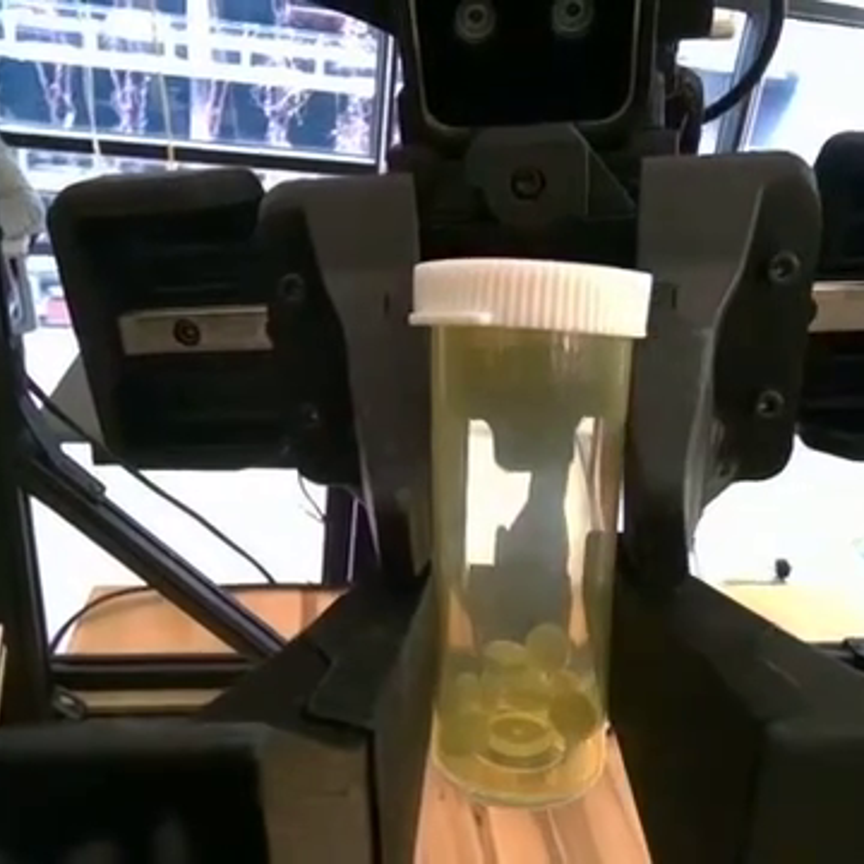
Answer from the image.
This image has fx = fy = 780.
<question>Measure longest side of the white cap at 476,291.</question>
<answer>Maybe 2.7 cm.</answer>
